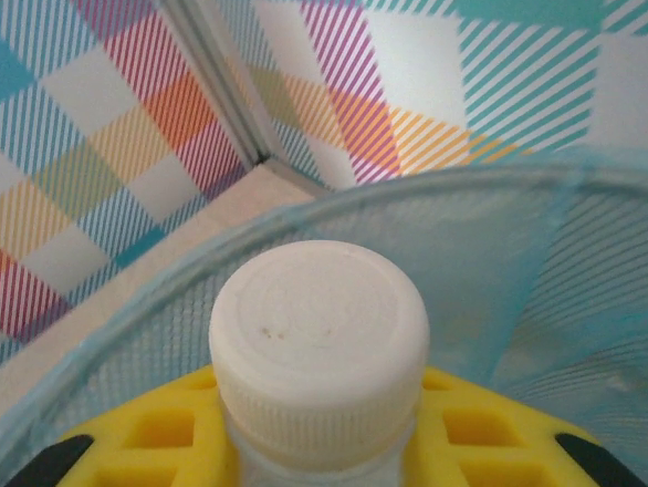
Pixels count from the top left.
Getting the TCP in line with the white-capped bottle takes 0.000 m left and 0.030 m up.
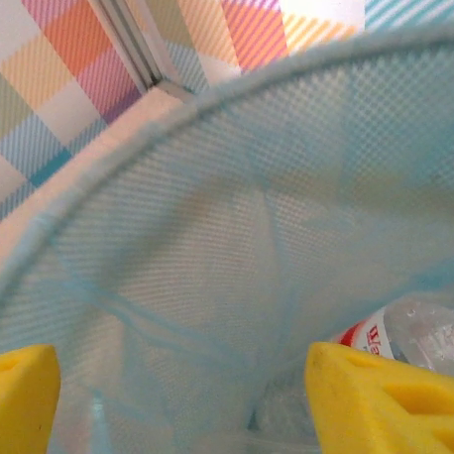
Getting the TCP in line with the bin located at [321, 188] takes 0.065 m right and 0.006 m up.
